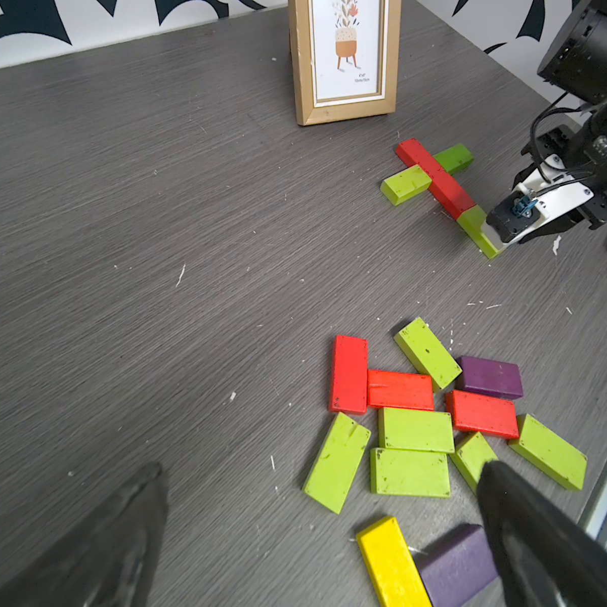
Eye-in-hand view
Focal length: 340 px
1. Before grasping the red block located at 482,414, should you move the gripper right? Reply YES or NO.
YES
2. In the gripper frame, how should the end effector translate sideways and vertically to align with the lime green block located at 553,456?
To line the gripper up with the lime green block located at 553,456 in its own frame, it should move 7.8 in to the right and 6.2 in down.
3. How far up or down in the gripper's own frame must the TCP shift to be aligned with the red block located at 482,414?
The TCP, moving up or down in the tool frame to center on the red block located at 482,414, needs to go 5.1 in down.
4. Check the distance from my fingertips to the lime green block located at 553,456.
The lime green block located at 553,456 is 11.2 in away.
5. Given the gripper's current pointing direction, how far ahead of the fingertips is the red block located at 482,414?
The red block located at 482,414 is 6.0 in ahead.
